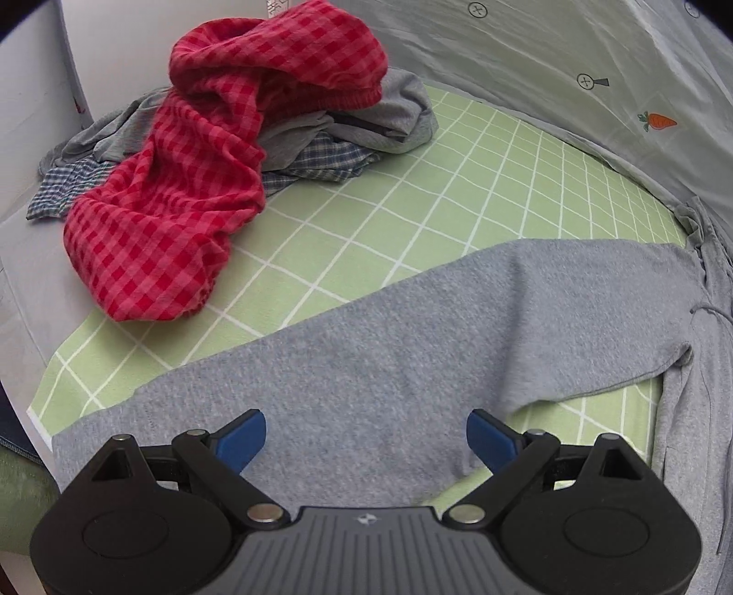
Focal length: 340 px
- Please tell me the depth of the surface at <111, 206> as seen from the camera.
- 16.2 centimetres.
- Please compute the straight-line distance between the surface at <187, 338> and the surface at <111, 206>.
- 10.3 centimetres.
- Check if the surface at <368, 123> is closer to camera than the surface at <523, 356>. (yes/no)
- No.
- Quick one: depth of the surface at <85, 255>?
- 15.7 centimetres.
- Let me know the depth of the surface at <457, 487>.
- 15.7 centimetres.
